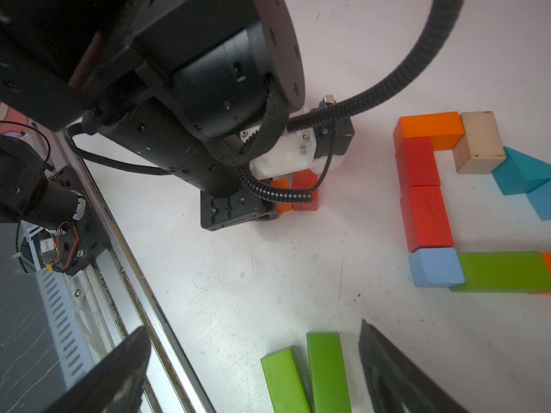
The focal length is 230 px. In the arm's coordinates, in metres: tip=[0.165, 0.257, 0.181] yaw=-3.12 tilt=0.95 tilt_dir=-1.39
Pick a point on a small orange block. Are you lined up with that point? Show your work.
Small orange block: at (440, 126)
Spot straight below the gripper: (292, 335)
Offset right in the image ≈ 0.185 m
Offset up in the image ≈ 0.203 m
Image right, in the arm's axes = (cos(yaw), sin(yaw)) = (cos(-3.12), sin(-3.12)) = (-1.000, -0.022)
Image up, in the arm's axes = (-sin(yaw), cos(yaw)) = (0.022, -1.000)
Move = offset right × image right + offset up × image up = 0.185 × (-1.000, -0.022) + 0.203 × (0.022, -1.000) = (-0.181, -0.207) m
New position = tip + move = (0.165, 0.257) + (-0.181, -0.207) = (-0.016, 0.050) m
Distance to move = √((-0.181)² + (-0.207)²) = 0.275 m
Lined up (within 0.02 m)? 0.275 ≥ 0.02, so no
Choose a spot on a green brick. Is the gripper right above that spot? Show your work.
Green brick: at (280, 369)
Spot straight below the gripper: (292, 335)
Offset right in the image ≈ -0.011 m
Offset up in the image ≈ -0.026 m
Image right, in the arm's axes = (cos(yaw), sin(yaw)) = (cos(-3.12), sin(-3.12)) = (-1.000, -0.022)
Image up, in the arm's axes = (-sin(yaw), cos(yaw)) = (0.022, -1.000)
Move = offset right × image right + offset up × image up = -0.011 × (-1.000, -0.022) + (-0.026) × (0.022, -1.000) = (0.010, 0.026) m
New position = tip + move = (0.165, 0.257) + (0.010, 0.026) = (0.175, 0.283) m
Distance to move = √(0.010² + 0.026²) = 0.028 m
Lined up (within 0.02 m)? 0.028 ≥ 0.02, so no
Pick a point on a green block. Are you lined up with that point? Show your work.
Green block: at (493, 271)
Spot straight below the gripper: (292, 335)
Offset right in the image ≈ 0.183 m
Offset up in the image ≈ 0.049 m
Image right, in the arm's axes = (cos(yaw), sin(yaw)) = (cos(-3.12), sin(-3.12)) = (-1.000, -0.022)
Image up, in the arm's axes = (-sin(yaw), cos(yaw)) = (0.022, -1.000)
Move = offset right × image right + offset up × image up = 0.183 × (-1.000, -0.022) + 0.049 × (0.022, -1.000) = (-0.182, -0.053) m
New position = tip + move = (0.165, 0.257) + (-0.182, -0.053) = (-0.017, 0.204) m
Distance to move = √((-0.182)² + (-0.053)²) = 0.190 m
Lined up (within 0.02 m)? 0.190 ≥ 0.02, so no
